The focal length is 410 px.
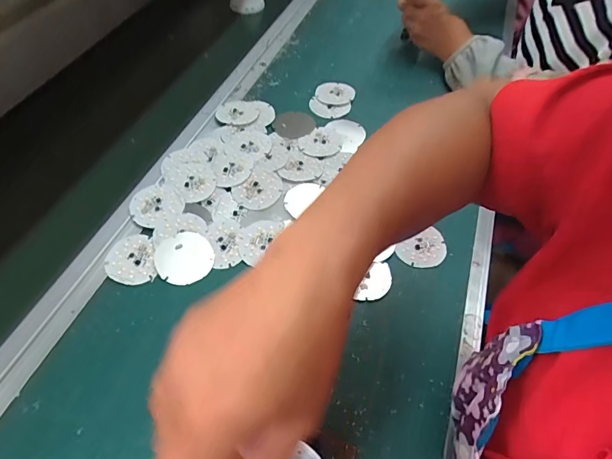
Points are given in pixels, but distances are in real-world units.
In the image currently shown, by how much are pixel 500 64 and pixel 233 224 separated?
453 millimetres

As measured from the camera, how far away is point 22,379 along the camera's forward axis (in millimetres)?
368

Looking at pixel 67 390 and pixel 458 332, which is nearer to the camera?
pixel 67 390

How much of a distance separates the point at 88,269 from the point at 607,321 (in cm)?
44.1

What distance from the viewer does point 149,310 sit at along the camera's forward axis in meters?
0.42

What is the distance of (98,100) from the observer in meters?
0.84

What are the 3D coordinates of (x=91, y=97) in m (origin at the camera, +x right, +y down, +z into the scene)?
(-0.431, -0.265, 0.832)

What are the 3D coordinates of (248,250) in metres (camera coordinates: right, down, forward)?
(-0.064, 0.023, 0.459)

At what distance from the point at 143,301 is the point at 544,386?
0.35m

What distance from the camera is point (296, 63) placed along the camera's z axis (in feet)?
2.33

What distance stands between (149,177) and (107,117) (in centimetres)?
44.0

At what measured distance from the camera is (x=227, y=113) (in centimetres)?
60.4

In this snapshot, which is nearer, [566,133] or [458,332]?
[566,133]

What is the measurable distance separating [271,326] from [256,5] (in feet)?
2.62

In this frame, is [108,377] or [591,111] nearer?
[591,111]

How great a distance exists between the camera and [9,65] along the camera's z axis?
644 millimetres

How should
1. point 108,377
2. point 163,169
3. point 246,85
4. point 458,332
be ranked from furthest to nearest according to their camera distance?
point 246,85 > point 163,169 > point 458,332 > point 108,377

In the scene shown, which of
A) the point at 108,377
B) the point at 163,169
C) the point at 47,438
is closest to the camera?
the point at 47,438

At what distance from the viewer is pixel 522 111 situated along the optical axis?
23.6cm

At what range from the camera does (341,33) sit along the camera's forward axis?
79.0cm

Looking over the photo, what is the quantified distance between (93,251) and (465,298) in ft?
1.33

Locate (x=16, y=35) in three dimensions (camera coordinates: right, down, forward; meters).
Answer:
(-0.442, -0.296, 0.633)

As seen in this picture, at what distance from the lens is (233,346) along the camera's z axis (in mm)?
164
